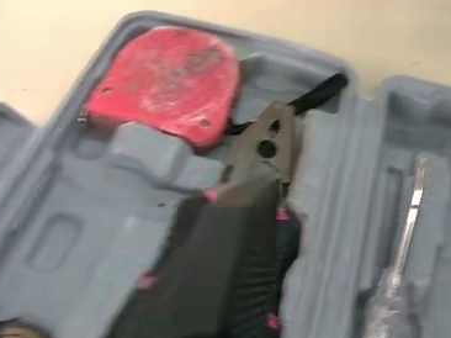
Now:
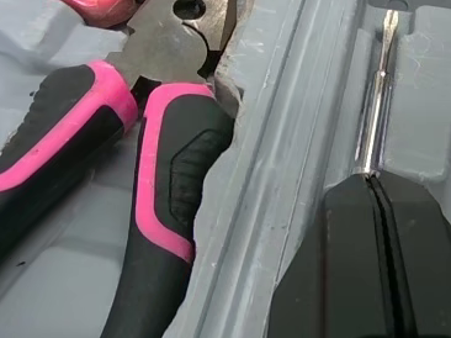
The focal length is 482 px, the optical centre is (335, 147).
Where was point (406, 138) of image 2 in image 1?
[407, 255]
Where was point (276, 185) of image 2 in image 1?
[332, 287]
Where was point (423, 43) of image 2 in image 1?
[419, 185]
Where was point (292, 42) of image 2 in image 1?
[337, 183]
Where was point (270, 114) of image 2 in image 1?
[325, 235]
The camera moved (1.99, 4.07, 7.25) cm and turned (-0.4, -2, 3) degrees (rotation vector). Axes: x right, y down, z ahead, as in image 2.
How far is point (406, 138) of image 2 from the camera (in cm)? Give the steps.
Match in image 1: (407, 255)
Lens distortion: small
With the camera's turn undone = (407, 255) rotated by (0.4, 2, -3) degrees = (430, 248)
Shift in y = 248 - 138 = 110 px
Pixels from centre = 248 - 147 = 101 px
Depth = (focal length × move down - pixels from centre × move ahead) / shift = (482 × 4.07 - 101 × 7.25) / 110 = (1961.74 - 732.25) / 110 = 1229.49 / 110 = 11.2 cm
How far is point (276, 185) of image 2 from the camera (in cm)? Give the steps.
Match in image 1: (332, 287)
Lens distortion: small
With the camera's turn undone = (332, 287) rotated by (0.4, 2, -3) degrees = (356, 283)
Shift in y = 283 - 185 = 98 px
Pixels from centre = 283 - 147 = 136 px
Depth = (focal length × move down - pixels from centre × move ahead) / shift = (482 × 4.07 - 136 × 7.25) / 98 = (1961.74 - 986) / 98 = 975.74 / 98 = 10.0 cm
